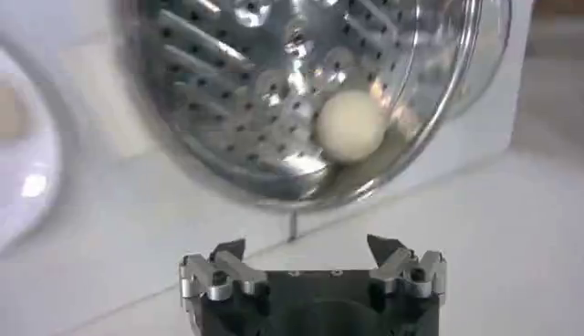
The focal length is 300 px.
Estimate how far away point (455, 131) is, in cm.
61.4
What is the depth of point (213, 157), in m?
0.29
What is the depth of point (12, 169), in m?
0.35
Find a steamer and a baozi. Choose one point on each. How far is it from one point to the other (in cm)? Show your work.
Steamer: pixel (228, 128), depth ≈ 29.1 cm
Baozi: pixel (350, 125), depth ≈ 29.6 cm
Difference across the image ≈ 12.0 cm
Depth difference = 29.6 - 29.1 = 0.5 cm
Total distance = sqrt(difference across the image^2 + depth difference^2) = sqrt(12.0^2 + 0.5^2) = 12.0 cm
